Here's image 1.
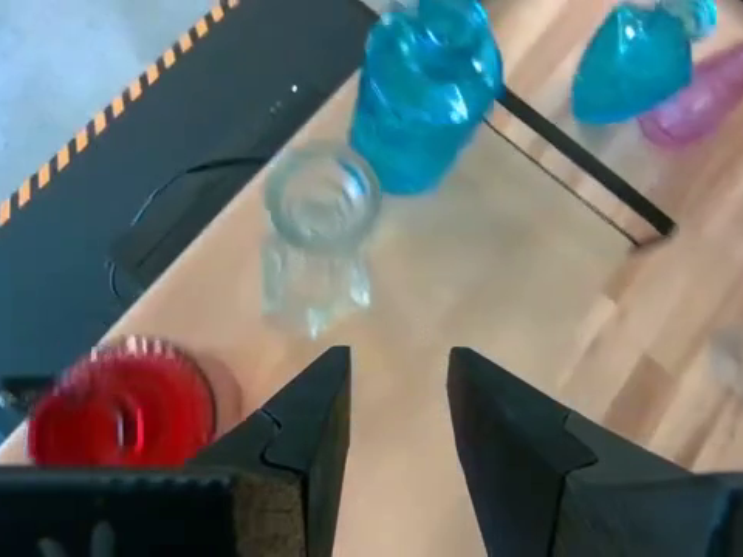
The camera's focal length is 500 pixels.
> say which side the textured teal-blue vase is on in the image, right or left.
right
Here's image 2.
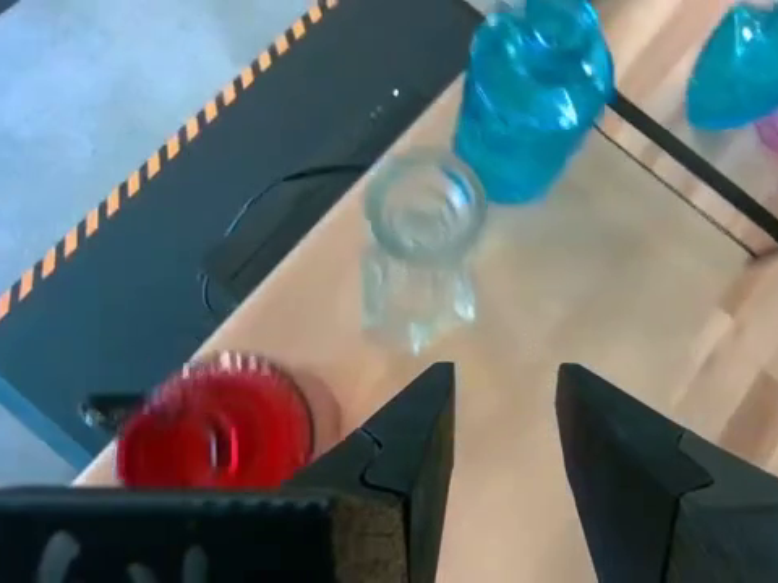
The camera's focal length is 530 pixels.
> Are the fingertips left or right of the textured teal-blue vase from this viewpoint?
left
